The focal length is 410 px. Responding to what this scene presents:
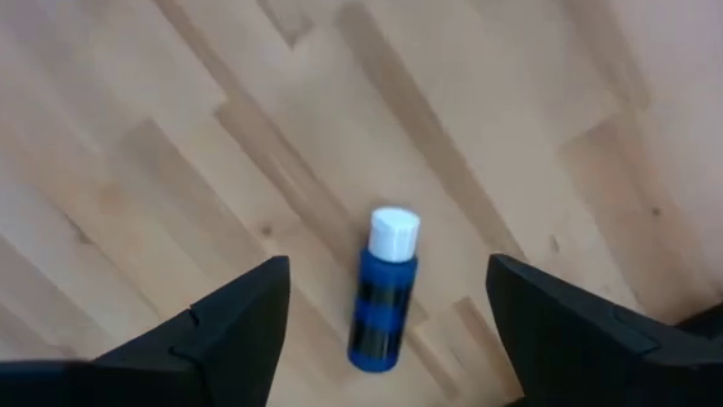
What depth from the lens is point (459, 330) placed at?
27.4cm

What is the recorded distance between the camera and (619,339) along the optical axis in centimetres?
6.4

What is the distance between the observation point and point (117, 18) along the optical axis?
0.214 metres

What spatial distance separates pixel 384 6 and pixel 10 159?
0.235 meters

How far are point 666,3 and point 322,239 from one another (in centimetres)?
21.8

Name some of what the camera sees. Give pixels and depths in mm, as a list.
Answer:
- blue paint bottle (382, 297): 232 mm

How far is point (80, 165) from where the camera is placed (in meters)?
0.243

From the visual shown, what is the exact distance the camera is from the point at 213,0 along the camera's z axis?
210 millimetres

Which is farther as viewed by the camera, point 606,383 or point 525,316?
point 525,316

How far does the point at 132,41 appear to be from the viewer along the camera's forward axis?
21.8cm

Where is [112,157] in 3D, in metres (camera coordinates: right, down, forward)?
(-0.147, -0.027, 0.241)

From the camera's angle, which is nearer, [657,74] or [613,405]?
[613,405]

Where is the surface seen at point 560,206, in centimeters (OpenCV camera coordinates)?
(11.6, 0.1, 24.2)

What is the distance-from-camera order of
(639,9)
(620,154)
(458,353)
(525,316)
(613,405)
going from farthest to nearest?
(458,353), (620,154), (639,9), (525,316), (613,405)

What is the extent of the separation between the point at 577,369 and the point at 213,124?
21.4 cm

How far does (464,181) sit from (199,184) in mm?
156

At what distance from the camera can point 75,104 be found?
0.231 meters

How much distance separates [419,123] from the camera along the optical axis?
0.228m
